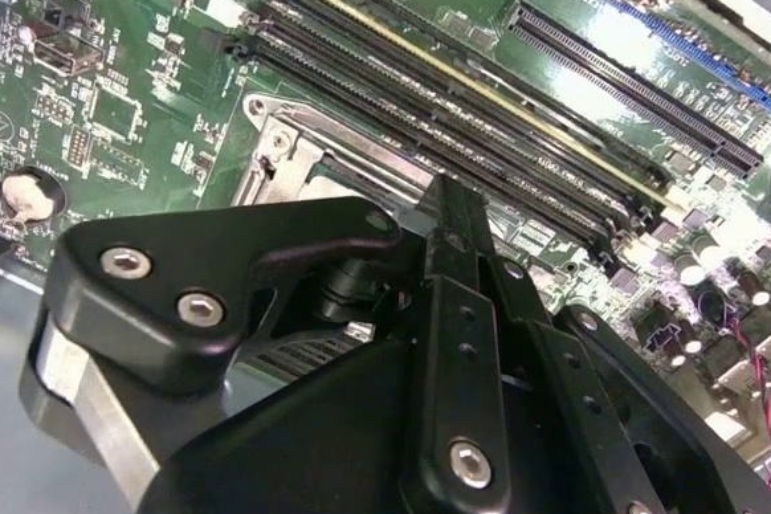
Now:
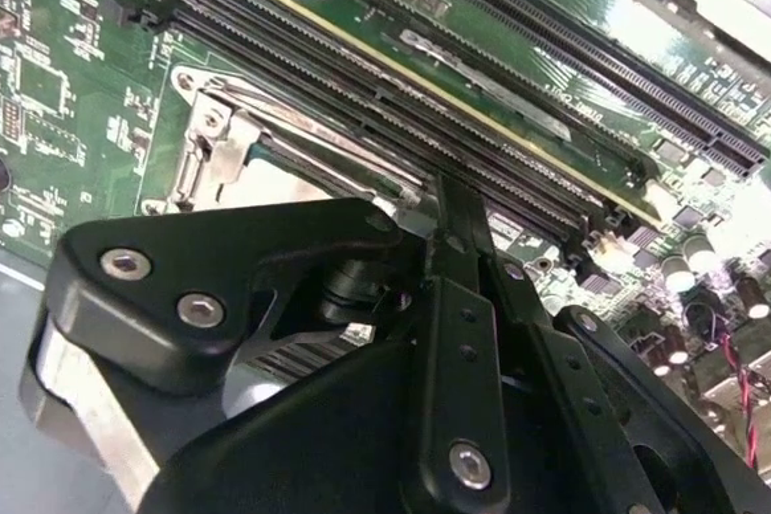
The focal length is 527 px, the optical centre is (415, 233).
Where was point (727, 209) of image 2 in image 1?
[728, 211]
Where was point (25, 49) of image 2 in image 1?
[105, 81]
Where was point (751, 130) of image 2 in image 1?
[745, 142]
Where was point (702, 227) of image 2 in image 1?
[707, 228]
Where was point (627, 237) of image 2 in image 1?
[651, 233]
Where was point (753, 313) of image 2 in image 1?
[756, 300]
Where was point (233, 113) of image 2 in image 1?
[300, 135]
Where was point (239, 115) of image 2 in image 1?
[304, 137]
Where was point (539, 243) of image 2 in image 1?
[568, 247]
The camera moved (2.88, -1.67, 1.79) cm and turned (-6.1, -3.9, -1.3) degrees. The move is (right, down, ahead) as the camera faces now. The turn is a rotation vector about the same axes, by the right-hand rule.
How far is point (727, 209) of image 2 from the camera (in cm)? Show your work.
In image 1: (728, 211)
Lens distortion: small
Without the rotation = (728, 211) rotated by (6.1, 3.9, 1.3) degrees = (783, 160)
Disparity in x = 783 − 727 = 56 px
Pixels from centre = 783 − 415 = 368 px
Depth = (focal length × move right − pixels from centre × move ahead) / disparity = (527 × 2.88 − 368 × 1.79) / 56 = (1517.76 − 658.72) / 56 = 859.04 / 56 = 15.3 cm
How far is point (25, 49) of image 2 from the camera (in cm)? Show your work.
In image 1: (105, 81)
Lens distortion: small
Without the rotation = (105, 81) rotated by (6.1, 3.9, 1.3) degrees = (145, 18)
Disparity in x = 145 − 25 = 120 px
Pixels from centre = 145 − 415 = -270 px
Depth = (focal length × move right − pixels from centre × move ahead) / disparity = (527 × 2.88 − (-270) × 1.79) / 120 = (1517.76 − (-483.3)) / 120 = 2001.06 / 120 = 16.7 cm
